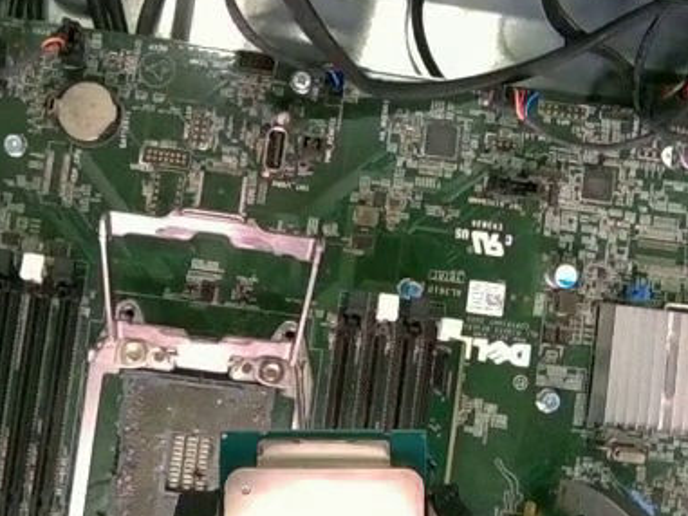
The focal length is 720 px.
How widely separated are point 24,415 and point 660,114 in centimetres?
24.2

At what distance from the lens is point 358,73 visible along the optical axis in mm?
226

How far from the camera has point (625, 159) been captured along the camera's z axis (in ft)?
0.870

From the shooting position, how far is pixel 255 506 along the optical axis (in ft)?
0.488

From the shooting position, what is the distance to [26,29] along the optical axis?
0.236 m

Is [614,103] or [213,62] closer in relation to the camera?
[213,62]

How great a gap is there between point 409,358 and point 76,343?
11.2 centimetres

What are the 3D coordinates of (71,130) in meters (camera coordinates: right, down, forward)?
(-0.092, -0.043, 0.232)

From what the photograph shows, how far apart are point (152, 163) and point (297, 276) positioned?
0.063 m

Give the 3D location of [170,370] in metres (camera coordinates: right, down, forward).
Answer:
(-0.058, 0.038, 0.238)

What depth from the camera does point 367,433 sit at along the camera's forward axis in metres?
0.159

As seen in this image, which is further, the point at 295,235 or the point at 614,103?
the point at 614,103

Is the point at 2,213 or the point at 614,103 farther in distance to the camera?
the point at 614,103

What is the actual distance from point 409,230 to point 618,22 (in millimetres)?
98

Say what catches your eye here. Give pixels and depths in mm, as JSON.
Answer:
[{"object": "cpu cover", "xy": [215, 233], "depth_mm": 244}]

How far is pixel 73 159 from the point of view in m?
0.238

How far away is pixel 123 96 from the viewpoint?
241mm

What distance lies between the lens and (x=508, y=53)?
273 millimetres
